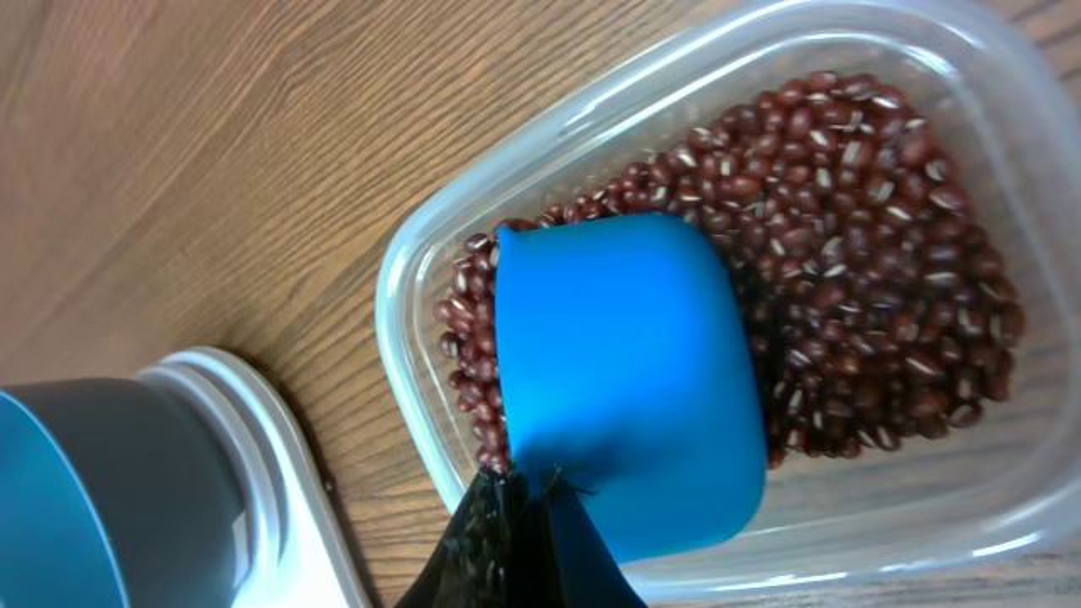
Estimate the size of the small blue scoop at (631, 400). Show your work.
Real span: about 7.0 cm
Endpoints: (606, 221), (654, 557)
Span in pixels = sqrt((654 - 606)^2 + (557 - 221)^2) = 339 px
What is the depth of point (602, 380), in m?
0.099
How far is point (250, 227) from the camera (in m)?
0.297
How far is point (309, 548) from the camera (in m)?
0.288
